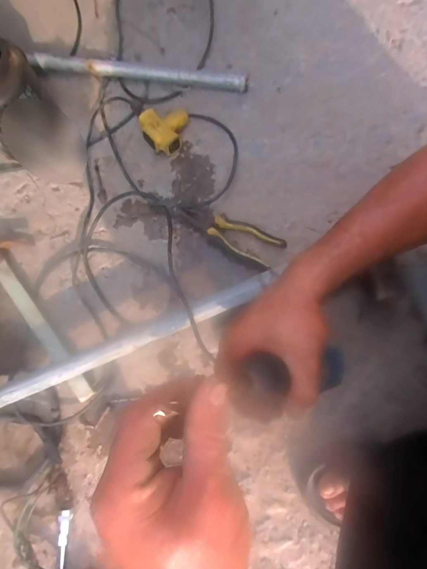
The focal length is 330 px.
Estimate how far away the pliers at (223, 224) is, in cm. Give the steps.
Edge pixels: (179, 207), (286, 247)
Physical size across the line of sight ~ 20.2 cm
Size in pixels = sqrt((286 - 179)**2 + (247 - 207)**2) = 114 px
Distance = focal length * physical size / size in pixels = 330 * 20.2 / 114 = 58.5 cm
